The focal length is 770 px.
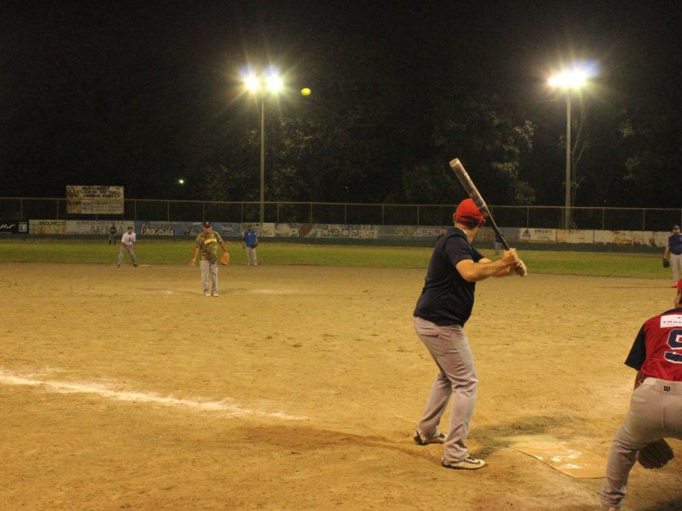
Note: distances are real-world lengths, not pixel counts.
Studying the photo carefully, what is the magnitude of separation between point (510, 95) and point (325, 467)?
5685 centimetres

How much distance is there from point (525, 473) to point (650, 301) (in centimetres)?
1433

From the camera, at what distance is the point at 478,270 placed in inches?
223

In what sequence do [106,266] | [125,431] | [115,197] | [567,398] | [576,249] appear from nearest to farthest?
[125,431]
[567,398]
[106,266]
[576,249]
[115,197]

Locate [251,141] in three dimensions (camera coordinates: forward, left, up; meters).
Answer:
(61.02, 7.11, 9.00)

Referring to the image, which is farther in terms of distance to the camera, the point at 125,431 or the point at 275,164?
the point at 275,164

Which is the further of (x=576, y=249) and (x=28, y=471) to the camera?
(x=576, y=249)

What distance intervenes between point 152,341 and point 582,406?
6.74 meters

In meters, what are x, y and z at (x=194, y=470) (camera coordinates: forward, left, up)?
(5.89, 1.12, -1.65)

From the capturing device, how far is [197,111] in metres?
68.2

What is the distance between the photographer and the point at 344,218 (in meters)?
57.4

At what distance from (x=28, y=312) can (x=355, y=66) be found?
4967cm

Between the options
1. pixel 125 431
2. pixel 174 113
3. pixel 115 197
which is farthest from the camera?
pixel 174 113

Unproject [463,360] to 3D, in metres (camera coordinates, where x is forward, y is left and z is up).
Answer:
(6.15, -0.98, -0.83)

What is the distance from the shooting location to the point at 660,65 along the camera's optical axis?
57495 mm

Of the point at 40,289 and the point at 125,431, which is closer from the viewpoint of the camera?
the point at 125,431

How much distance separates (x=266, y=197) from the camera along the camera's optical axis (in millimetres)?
61256

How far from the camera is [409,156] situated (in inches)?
2422

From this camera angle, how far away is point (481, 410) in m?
8.00

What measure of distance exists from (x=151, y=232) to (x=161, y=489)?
53769 mm

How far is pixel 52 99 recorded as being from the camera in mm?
68429

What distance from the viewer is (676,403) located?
14.7 feet

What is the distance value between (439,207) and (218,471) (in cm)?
5072
